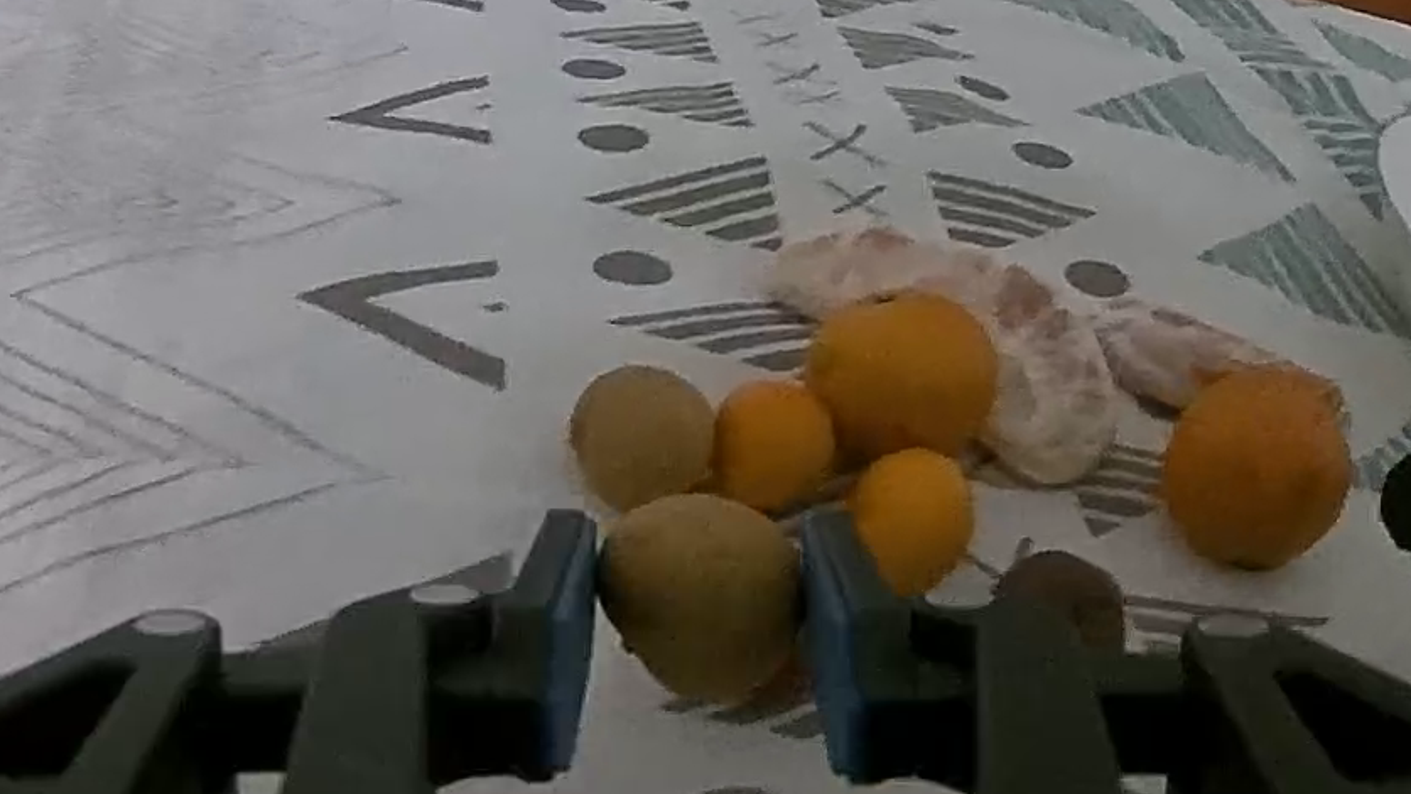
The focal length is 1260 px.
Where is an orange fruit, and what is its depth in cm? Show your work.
Location: (902, 370)
Edge pixels: (809, 383), (998, 369)
Size in pixels = sqrt((998 - 809)^2 + (383 - 369)^2) = 190 px
Real size: about 3.8 cm
Distance from the camera = focal length * real size / size in pixels = 1260 * 3.8 / 190 = 25.2 cm
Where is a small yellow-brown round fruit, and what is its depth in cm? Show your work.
Location: (696, 583)
Edge pixels: (700, 495), (700, 701)
Size in pixels = 701 - 495 = 206 px
Real size: about 2.3 cm
Distance from the camera = focal length * real size / size in pixels = 1260 * 2.3 / 206 = 14.1 cm
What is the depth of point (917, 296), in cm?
25.6
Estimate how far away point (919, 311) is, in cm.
25.2
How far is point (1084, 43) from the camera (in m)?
0.465
